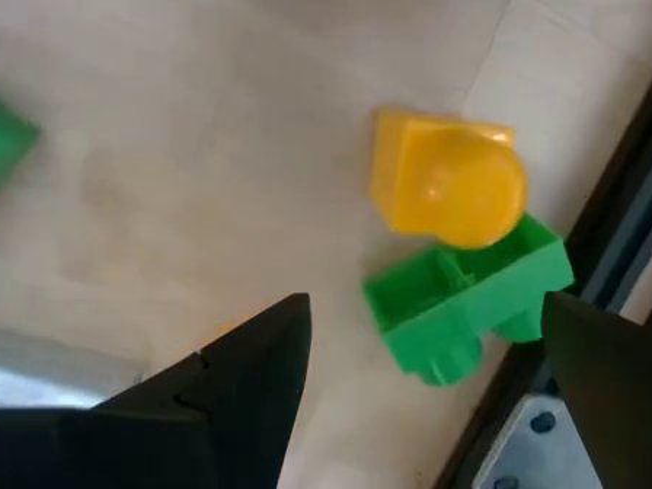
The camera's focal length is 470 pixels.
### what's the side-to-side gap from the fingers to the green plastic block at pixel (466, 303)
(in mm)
16 to the right

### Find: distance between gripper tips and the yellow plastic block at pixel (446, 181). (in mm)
32

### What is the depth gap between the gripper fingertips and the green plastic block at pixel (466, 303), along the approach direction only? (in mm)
32

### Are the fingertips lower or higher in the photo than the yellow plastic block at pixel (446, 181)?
lower

